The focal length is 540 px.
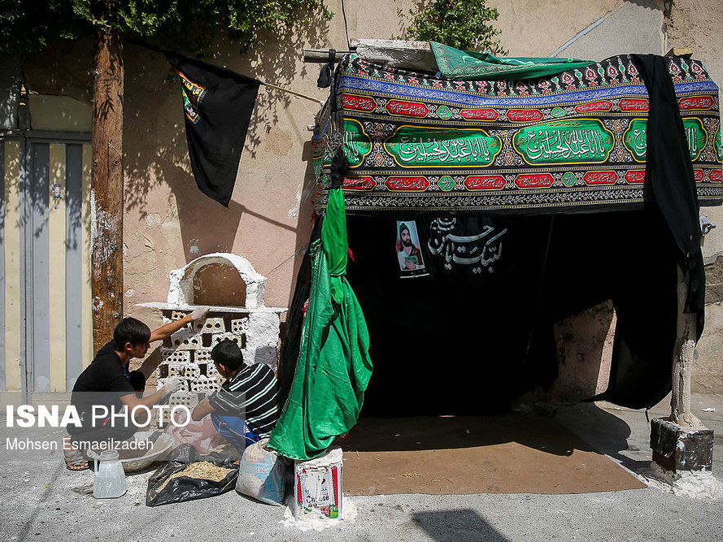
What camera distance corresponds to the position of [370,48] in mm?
4097

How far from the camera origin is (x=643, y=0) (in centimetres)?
567

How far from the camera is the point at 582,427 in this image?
5048 mm

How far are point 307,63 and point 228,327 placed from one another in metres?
2.64

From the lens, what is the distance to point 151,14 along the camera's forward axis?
4.50 m

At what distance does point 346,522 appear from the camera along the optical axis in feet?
10.9

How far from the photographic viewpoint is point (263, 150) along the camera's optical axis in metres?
5.27

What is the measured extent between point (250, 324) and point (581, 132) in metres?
2.96

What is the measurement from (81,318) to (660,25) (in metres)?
6.61

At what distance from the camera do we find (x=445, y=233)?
484 centimetres

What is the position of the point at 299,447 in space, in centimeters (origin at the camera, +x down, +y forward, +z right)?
(108, 331, -38)

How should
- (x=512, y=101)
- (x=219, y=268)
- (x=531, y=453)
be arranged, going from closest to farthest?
1. (x=512, y=101)
2. (x=531, y=453)
3. (x=219, y=268)

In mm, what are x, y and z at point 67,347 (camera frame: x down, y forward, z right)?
(736, 5259, -2829)

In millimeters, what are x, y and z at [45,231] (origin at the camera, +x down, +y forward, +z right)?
(-372, 5195, -3002)

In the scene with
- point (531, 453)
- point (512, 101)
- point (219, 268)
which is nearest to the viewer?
point (512, 101)

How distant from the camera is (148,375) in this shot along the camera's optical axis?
16.5 feet

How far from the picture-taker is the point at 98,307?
4.29m

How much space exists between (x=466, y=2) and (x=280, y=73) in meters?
1.93

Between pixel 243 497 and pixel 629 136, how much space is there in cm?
357

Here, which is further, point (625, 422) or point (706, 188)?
point (625, 422)

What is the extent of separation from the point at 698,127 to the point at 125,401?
14.3ft

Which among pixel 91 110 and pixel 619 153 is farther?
pixel 91 110

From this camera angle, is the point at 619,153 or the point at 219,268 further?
the point at 219,268
